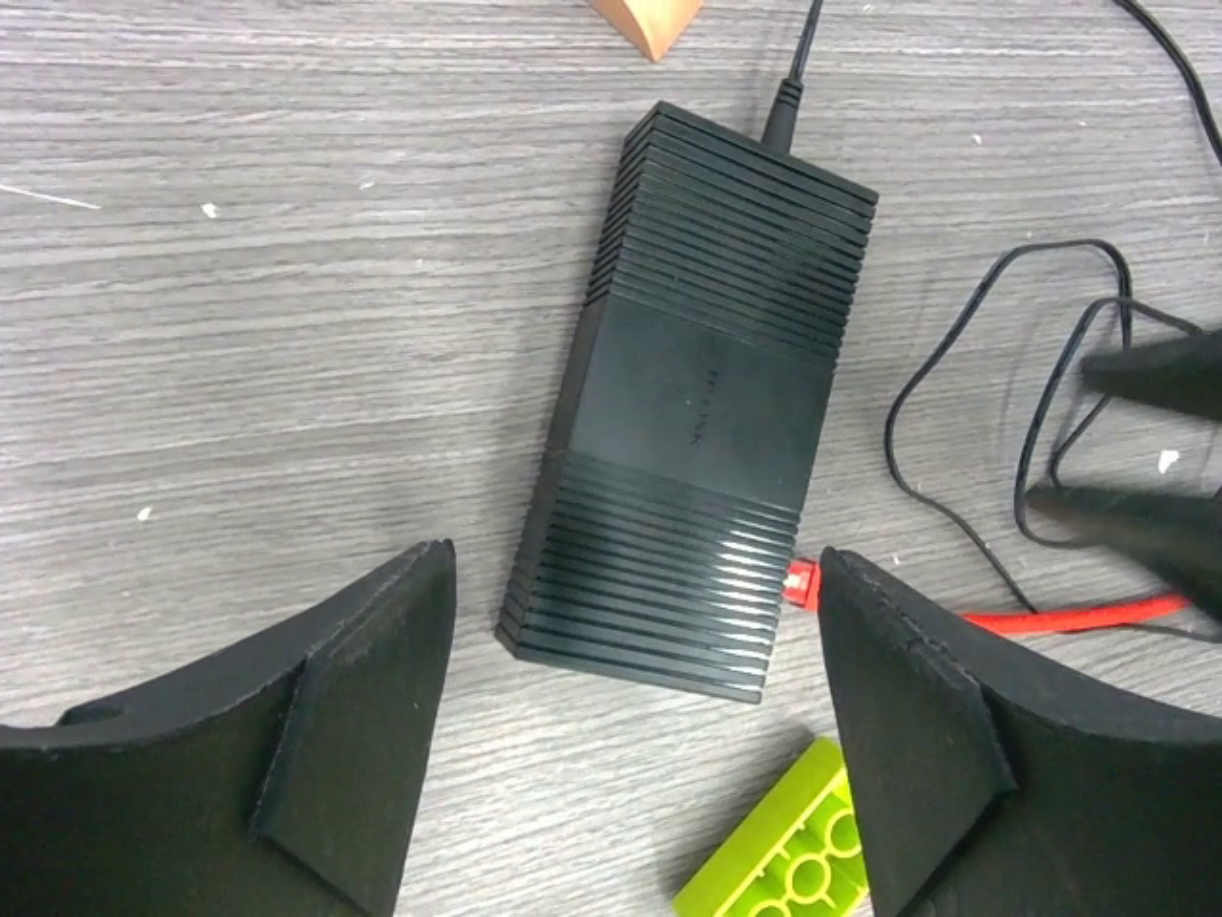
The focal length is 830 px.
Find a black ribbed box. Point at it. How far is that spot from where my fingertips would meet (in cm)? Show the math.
Where the fingertips would meet: pixel (635, 563), depth: about 14.9 cm
Black ribbed box: pixel (657, 539), depth: about 20.3 cm
Ahead = object depth - fingertip depth = 20.3 - 14.9 = 5.4 cm
Right of the fingertips: about 0.5 cm
Down from the fingertips: about 0.1 cm
Distance = sqrt(ahead^2 + right^2 + down^2) = sqrt(5.4^2 + 0.5^2 + 0.1^2) = 5.4 cm
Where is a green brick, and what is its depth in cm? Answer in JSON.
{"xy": [787, 870], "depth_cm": 21.9}
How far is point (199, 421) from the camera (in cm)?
19.2
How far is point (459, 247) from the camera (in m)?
0.21
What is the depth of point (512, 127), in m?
0.21
